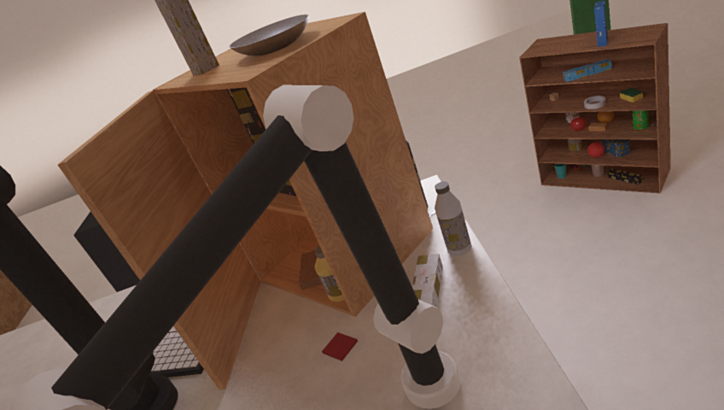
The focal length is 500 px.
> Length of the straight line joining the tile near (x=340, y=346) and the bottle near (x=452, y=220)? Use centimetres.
34.6 centimetres.
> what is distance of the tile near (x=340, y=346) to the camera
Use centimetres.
98.1 centimetres.
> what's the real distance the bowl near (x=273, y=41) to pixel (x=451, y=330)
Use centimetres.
61.5 centimetres.
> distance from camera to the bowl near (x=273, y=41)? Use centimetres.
87.9 centimetres.
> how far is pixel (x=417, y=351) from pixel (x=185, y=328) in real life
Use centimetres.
44.5 centimetres.
